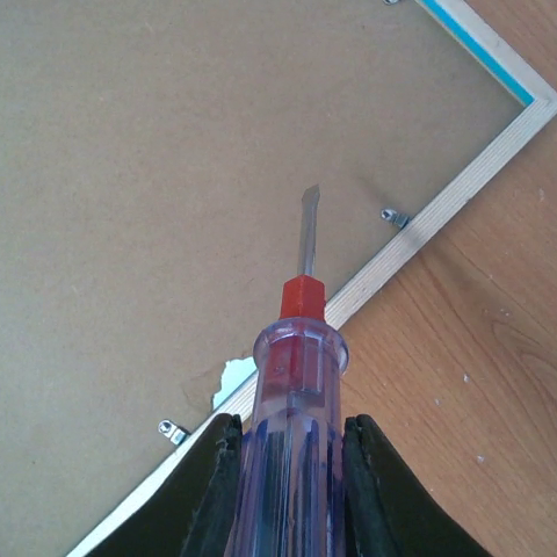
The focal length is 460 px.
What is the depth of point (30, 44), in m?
0.280
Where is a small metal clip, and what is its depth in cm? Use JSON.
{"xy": [174, 432], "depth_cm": 25.9}
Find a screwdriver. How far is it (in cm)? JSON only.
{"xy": [290, 487], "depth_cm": 8.1}
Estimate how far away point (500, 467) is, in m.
0.268
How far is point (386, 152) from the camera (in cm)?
28.6
